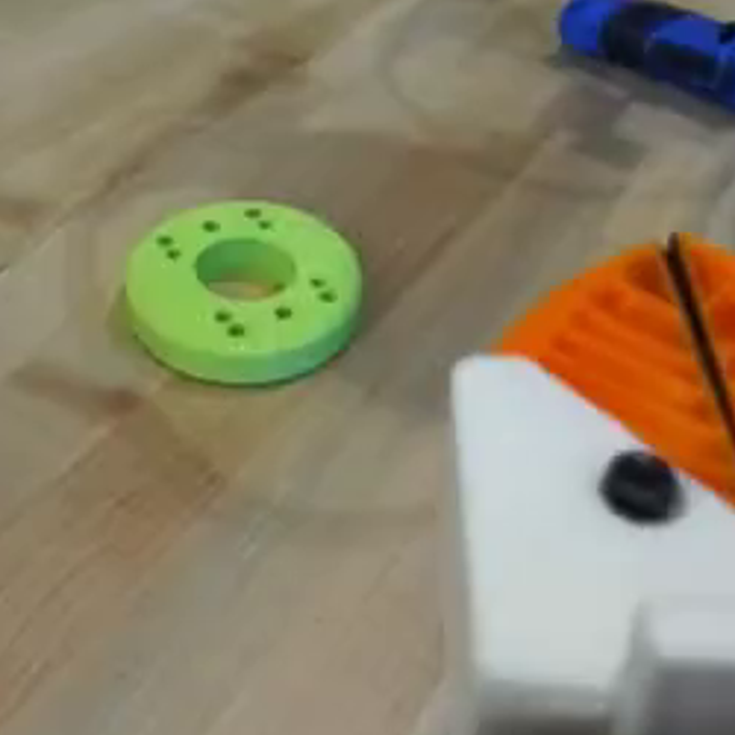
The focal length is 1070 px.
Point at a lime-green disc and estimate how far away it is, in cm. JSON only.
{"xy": [242, 266], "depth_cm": 42.4}
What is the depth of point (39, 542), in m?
0.325
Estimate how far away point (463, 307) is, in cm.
42.9
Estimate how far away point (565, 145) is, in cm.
53.3
